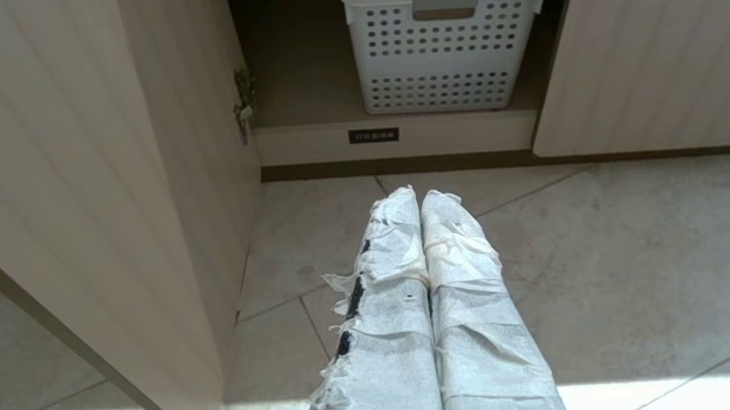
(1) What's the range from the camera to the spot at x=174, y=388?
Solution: 552 mm.
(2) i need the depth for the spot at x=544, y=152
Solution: 875 mm.
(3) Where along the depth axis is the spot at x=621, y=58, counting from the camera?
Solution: 736 mm.
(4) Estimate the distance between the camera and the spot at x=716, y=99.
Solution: 799 mm.
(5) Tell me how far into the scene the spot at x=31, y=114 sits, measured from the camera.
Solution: 371 mm.
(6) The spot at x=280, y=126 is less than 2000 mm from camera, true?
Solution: Yes.
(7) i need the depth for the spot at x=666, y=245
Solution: 834 mm.
